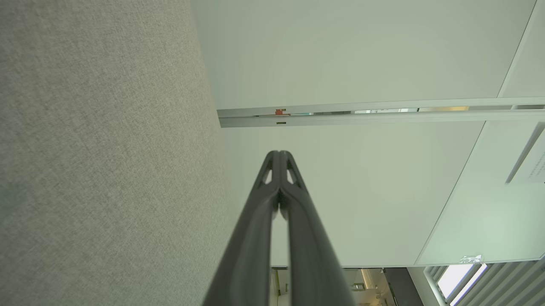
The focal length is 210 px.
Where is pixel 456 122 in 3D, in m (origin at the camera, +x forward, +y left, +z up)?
(0.736, -0.666, 0.083)

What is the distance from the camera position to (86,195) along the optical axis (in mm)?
146

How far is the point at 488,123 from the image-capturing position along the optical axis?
738 millimetres

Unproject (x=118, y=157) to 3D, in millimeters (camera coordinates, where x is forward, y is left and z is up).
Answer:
(175, 133, -11)

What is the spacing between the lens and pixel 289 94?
0.716 m

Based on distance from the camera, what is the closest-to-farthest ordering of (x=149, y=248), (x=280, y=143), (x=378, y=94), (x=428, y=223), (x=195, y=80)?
(x=149, y=248) < (x=195, y=80) < (x=378, y=94) < (x=280, y=143) < (x=428, y=223)

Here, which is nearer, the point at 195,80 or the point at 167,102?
the point at 167,102

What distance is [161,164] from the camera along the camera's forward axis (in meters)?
0.230

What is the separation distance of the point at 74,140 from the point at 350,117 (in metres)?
0.746

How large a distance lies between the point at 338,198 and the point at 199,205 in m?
0.780

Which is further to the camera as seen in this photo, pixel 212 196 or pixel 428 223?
pixel 428 223

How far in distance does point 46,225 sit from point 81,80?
101 millimetres

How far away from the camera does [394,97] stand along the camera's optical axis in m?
0.697

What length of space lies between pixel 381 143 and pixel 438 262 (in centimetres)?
99.1

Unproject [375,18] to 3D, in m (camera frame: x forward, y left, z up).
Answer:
(0.581, -0.291, 0.362)

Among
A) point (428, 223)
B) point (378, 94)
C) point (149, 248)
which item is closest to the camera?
point (149, 248)

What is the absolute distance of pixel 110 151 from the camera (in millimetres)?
167

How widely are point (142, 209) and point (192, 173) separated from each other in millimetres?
102

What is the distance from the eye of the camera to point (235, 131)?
0.803m

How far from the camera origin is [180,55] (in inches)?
11.07

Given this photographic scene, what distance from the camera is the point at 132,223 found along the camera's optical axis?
187 mm

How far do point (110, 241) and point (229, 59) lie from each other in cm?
61.6

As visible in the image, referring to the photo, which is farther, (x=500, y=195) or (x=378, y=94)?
(x=500, y=195)
